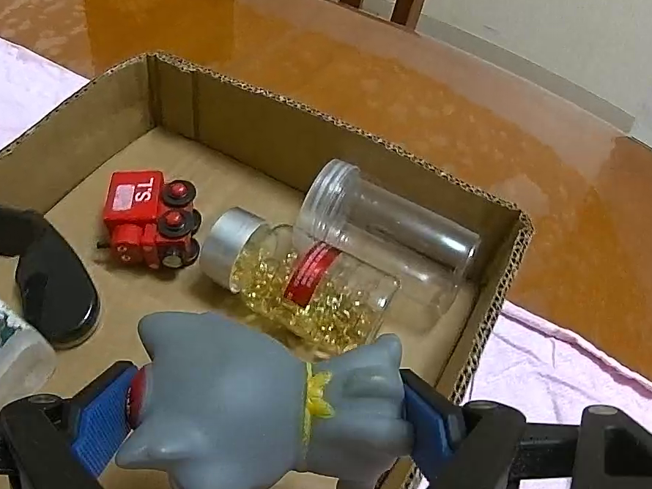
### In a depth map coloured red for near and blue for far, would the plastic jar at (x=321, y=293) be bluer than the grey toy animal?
yes

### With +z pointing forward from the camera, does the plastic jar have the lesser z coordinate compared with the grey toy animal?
no

